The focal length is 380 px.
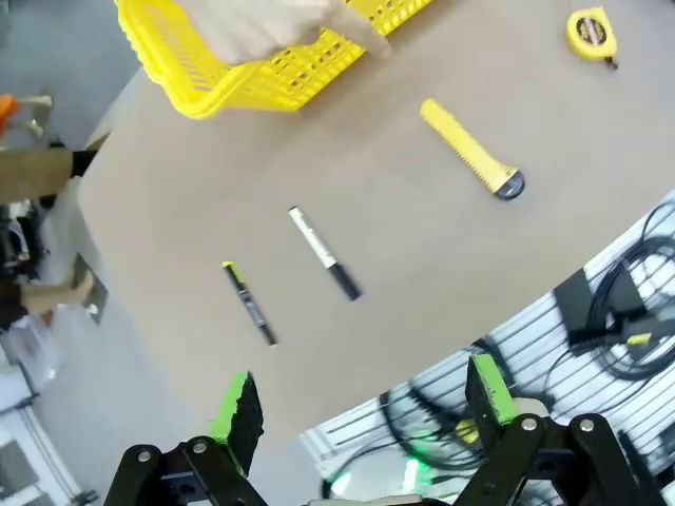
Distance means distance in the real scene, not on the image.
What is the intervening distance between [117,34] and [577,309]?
249.0 centimetres

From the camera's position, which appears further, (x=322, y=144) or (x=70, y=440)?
(x=70, y=440)

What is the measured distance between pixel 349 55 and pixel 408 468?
61.4 cm

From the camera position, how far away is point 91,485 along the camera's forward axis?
2.368 meters

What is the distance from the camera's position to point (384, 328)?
1.486ft

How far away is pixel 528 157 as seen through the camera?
0.373m

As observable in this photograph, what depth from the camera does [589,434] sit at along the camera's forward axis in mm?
77

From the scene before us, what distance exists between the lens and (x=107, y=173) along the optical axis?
1.934ft

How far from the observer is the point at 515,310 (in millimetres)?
400

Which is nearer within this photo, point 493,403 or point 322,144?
point 493,403

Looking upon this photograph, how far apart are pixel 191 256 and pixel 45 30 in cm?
320.1

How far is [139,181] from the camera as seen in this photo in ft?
1.838

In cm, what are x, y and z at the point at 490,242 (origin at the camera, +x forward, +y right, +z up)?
(40.0, 17.2, 1.5)

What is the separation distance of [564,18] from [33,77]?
3429 millimetres

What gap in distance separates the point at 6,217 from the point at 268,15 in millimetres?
2858

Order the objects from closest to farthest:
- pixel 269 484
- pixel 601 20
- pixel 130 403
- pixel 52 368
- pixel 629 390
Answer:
pixel 601 20, pixel 629 390, pixel 269 484, pixel 130 403, pixel 52 368

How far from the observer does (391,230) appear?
1.428 feet

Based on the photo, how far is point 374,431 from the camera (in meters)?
0.628

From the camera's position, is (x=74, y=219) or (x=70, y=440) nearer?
(x=74, y=219)

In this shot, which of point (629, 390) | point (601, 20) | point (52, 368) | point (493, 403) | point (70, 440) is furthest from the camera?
point (70, 440)

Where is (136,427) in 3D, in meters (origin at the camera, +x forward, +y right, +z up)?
(1.976, -1.237, -1.061)

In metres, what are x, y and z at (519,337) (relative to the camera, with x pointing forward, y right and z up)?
(0.534, 0.283, -0.126)

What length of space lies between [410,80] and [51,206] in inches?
102.80
